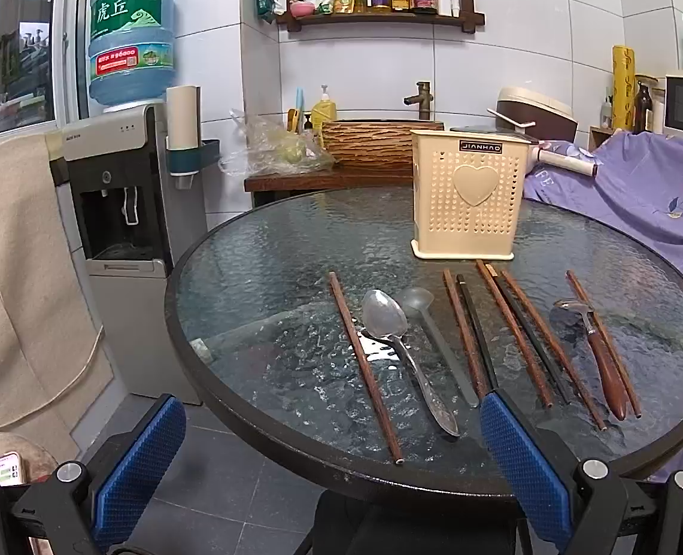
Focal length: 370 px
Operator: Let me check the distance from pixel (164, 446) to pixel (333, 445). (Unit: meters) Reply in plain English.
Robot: Around 0.136 m, point to point.
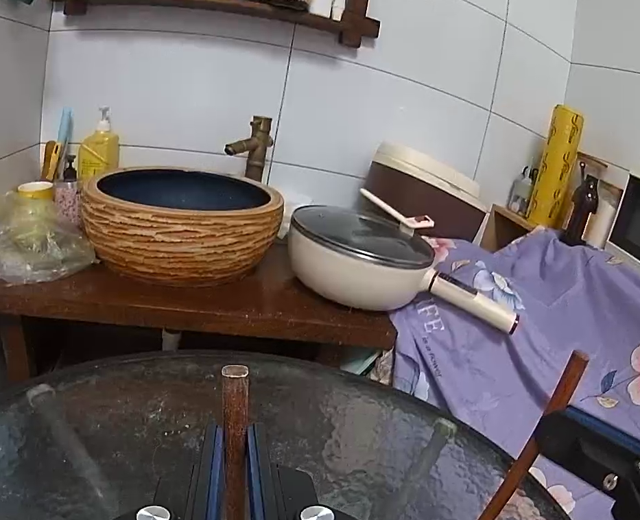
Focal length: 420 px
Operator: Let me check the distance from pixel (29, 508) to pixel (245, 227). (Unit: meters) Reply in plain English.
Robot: Around 0.514 m, point to point.
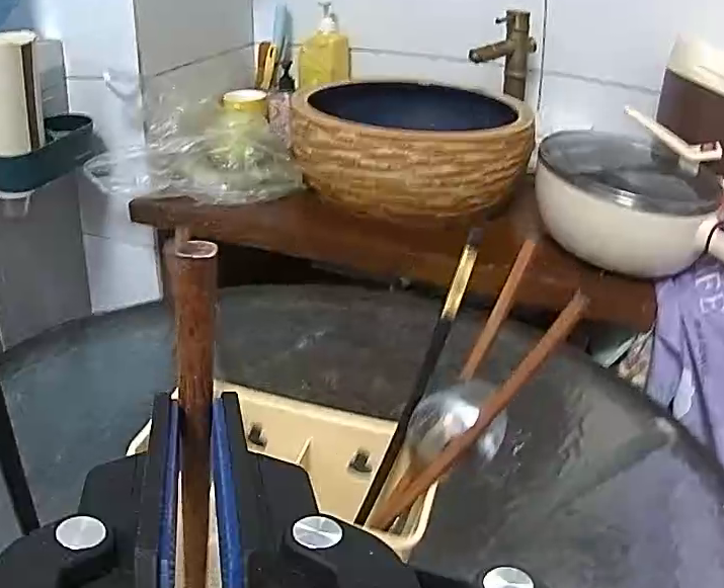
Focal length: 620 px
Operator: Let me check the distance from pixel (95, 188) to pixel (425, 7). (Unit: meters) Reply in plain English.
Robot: Around 0.703 m, point to point.
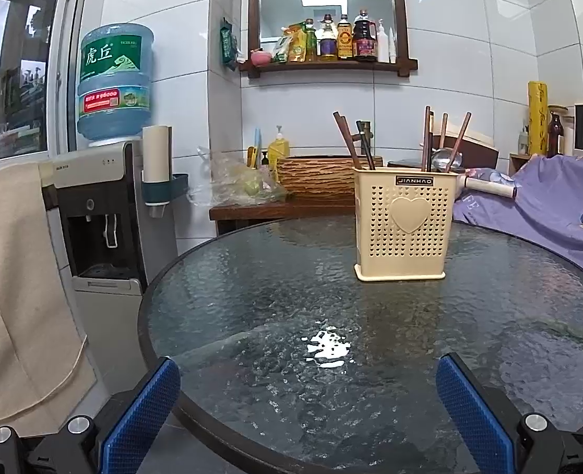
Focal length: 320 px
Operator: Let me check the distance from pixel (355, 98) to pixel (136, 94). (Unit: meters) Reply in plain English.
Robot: Around 0.903 m, point to point.
